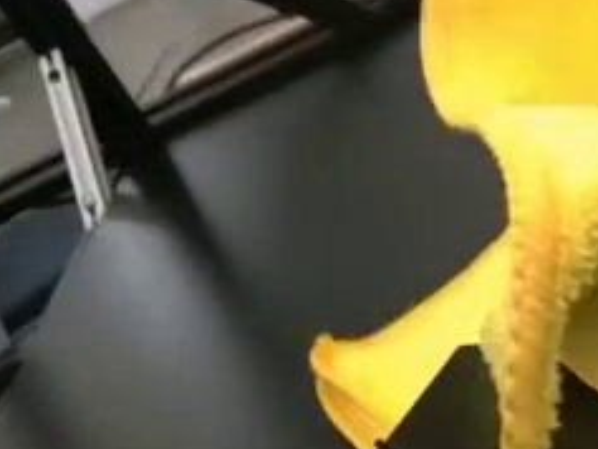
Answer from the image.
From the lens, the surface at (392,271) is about 373 millimeters away.
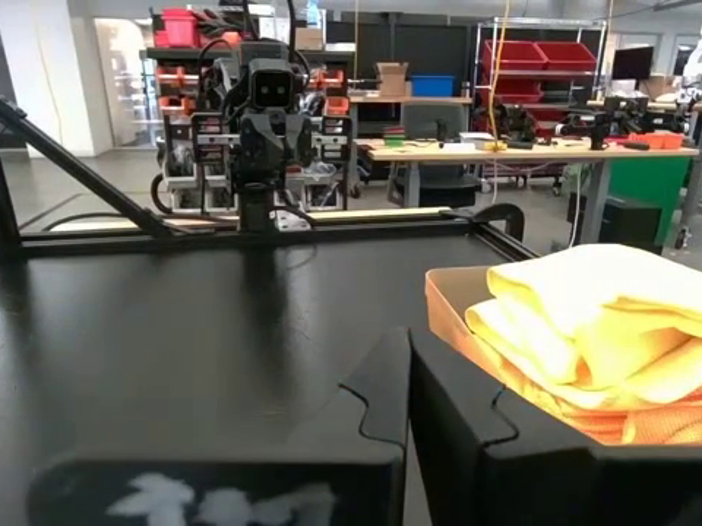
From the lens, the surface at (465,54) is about 3826 millimeters away.
